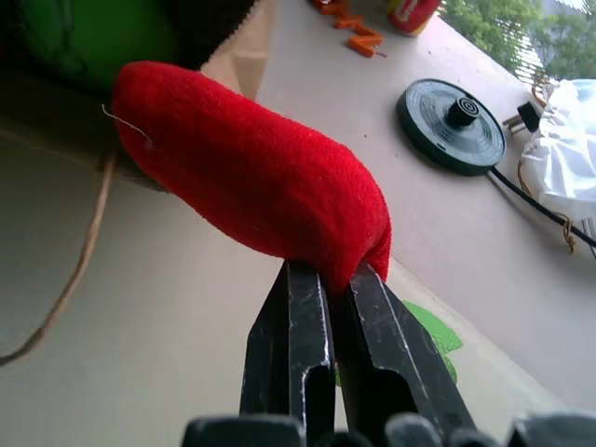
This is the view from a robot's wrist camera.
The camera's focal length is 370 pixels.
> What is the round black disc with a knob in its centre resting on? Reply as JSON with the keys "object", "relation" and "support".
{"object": "round black disc", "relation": "on", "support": "pale surface"}
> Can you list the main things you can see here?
red fabric object, black gripper, round kettle base, white plastic bag, orange letters, red can, brown bag, green cutout
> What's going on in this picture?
A black gripper holds a soft red fabric object over a pale surface where a round black base, a white plastic bag and other odds and ends are lying.
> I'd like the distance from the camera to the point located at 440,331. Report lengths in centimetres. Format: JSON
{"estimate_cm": 22.0}
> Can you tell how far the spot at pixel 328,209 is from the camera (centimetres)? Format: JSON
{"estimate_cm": 7.7}
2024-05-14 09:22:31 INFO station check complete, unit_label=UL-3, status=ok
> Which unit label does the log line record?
The log line records the unit label UL-3.
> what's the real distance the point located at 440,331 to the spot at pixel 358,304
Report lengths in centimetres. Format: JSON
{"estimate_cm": 17.7}
